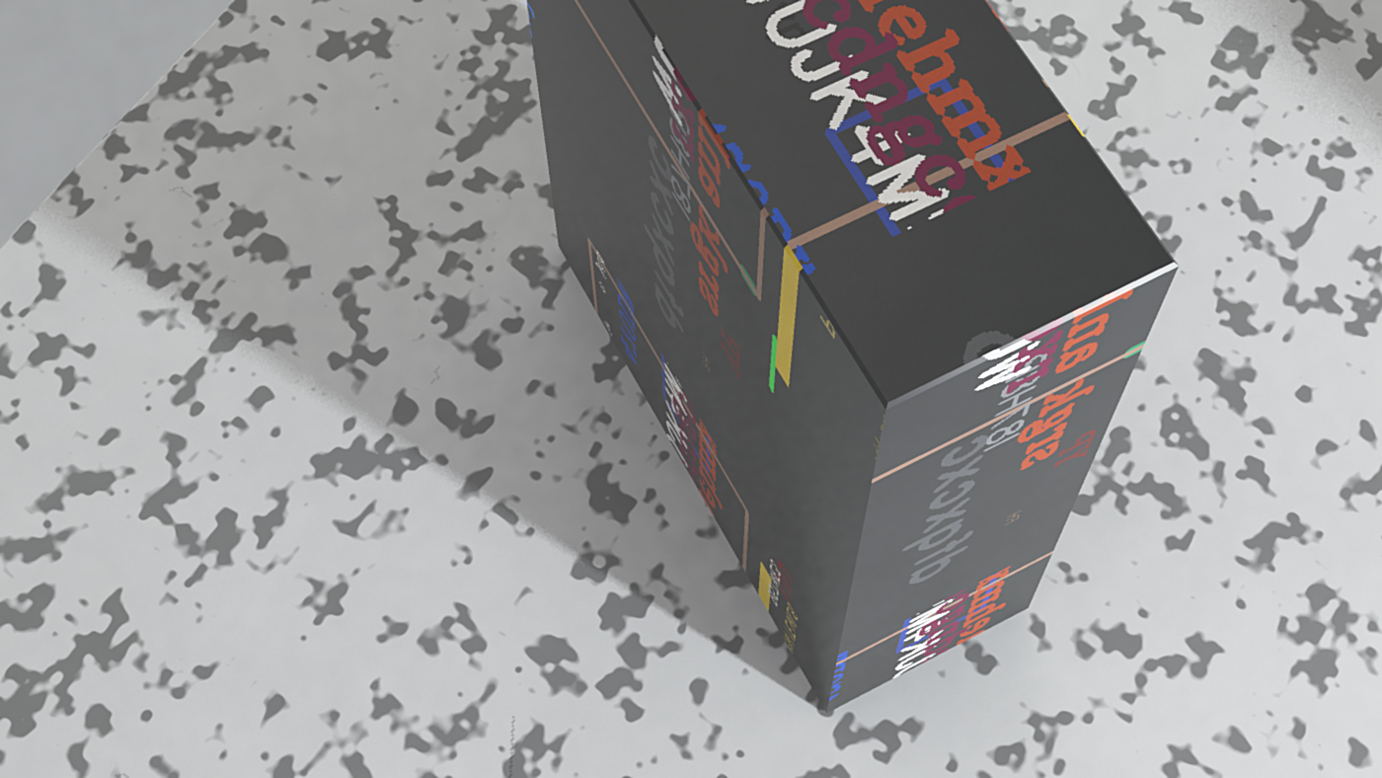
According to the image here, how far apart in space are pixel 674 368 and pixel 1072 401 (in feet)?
0.446

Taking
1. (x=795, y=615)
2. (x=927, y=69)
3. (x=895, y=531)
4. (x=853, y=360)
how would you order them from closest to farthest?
(x=853, y=360), (x=927, y=69), (x=895, y=531), (x=795, y=615)

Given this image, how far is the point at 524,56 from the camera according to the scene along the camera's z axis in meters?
0.629

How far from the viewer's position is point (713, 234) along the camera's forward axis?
42.2 centimetres

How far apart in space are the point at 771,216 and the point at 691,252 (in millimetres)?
69

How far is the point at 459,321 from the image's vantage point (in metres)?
0.589

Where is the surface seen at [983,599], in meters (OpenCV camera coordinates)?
(0.075, 0.054, 0.517)

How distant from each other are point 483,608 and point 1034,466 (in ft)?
0.585

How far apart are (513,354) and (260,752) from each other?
0.134 meters

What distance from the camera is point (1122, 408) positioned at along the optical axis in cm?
57.6

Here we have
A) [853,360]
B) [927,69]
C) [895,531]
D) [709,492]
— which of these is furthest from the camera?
[709,492]

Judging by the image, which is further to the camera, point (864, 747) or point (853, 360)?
point (864, 747)

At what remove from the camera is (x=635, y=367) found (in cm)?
57.1

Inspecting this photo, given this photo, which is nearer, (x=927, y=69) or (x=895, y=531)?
(x=927, y=69)

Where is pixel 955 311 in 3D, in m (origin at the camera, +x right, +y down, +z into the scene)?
(0.049, -0.014, 0.371)

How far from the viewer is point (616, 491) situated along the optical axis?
56.5cm

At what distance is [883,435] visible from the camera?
374mm

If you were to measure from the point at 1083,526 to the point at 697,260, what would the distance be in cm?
17.1

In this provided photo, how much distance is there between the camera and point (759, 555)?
52.6cm

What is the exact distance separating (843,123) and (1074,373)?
2.67 inches

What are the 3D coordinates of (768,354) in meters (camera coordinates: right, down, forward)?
(0.016, -0.007, 0.424)

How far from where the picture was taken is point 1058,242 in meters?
0.377
